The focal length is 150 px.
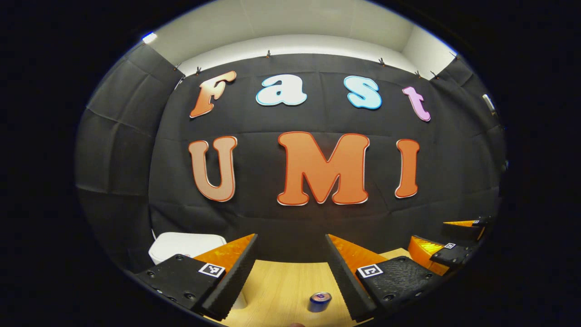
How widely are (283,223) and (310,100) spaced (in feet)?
2.077

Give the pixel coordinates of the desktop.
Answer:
(281, 290)

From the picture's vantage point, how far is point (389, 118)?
554 mm

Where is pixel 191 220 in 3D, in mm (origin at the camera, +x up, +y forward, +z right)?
(-344, 608, -535)

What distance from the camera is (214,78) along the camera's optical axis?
0.722 meters

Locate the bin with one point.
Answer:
(186, 244)

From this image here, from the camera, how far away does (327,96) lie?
584 mm

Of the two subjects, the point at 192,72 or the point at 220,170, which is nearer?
the point at 220,170

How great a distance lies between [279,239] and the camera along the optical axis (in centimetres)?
57.4

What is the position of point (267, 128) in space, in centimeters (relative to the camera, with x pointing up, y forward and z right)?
(18.1, 60.7, -9.4)

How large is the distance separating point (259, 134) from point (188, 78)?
952mm

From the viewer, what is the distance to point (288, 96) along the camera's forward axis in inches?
24.71

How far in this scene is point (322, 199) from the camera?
0.559 m

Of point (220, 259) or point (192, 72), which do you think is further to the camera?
point (192, 72)

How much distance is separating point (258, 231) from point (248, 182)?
25.7cm

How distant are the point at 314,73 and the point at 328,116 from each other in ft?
1.059

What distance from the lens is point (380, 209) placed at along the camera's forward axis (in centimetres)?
52.5

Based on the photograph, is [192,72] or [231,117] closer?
[231,117]

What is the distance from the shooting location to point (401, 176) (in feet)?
1.716
